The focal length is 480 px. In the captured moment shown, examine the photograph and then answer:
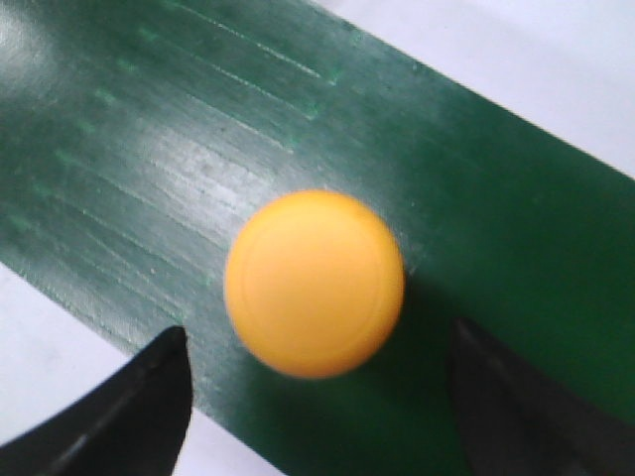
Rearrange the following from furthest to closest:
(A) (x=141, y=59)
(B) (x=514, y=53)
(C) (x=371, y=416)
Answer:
(B) (x=514, y=53), (A) (x=141, y=59), (C) (x=371, y=416)

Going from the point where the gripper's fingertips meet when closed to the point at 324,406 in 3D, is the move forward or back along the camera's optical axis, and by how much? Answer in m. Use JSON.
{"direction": "forward", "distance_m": 0.046}

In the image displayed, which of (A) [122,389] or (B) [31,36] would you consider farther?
(B) [31,36]

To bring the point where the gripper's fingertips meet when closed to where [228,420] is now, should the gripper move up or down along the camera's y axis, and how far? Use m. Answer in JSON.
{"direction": "down", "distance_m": 0.034}

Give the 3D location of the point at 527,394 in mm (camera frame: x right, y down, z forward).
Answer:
(34, 27, 80)

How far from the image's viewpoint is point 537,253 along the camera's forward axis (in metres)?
0.163

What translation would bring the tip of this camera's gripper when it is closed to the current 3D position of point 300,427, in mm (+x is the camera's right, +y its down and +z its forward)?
(-8, 35, 46)

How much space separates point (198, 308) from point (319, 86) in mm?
91

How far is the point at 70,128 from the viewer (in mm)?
184

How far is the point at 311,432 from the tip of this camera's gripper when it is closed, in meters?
0.059

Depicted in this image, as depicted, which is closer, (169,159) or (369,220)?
(369,220)

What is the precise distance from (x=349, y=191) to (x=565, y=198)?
72 millimetres

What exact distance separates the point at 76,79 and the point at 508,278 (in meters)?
0.173

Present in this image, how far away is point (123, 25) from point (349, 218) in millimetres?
137

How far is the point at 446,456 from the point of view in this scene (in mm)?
158

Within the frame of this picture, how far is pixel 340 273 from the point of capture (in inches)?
4.09

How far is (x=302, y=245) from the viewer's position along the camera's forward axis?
106mm

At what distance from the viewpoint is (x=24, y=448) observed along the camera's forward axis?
6.8 cm

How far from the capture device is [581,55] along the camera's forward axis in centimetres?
24.1

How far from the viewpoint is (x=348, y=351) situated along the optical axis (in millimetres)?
102

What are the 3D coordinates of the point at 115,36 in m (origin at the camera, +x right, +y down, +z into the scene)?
(-0.078, -0.073, 0.186)

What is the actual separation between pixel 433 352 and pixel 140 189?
0.388ft

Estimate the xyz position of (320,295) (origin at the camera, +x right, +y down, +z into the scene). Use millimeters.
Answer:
(0, 14, 104)

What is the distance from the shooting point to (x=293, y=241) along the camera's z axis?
10.6 cm

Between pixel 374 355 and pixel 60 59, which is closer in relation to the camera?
pixel 374 355

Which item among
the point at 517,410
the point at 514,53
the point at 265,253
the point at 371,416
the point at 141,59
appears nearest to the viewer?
the point at 517,410

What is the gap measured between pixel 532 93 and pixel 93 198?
0.205 m
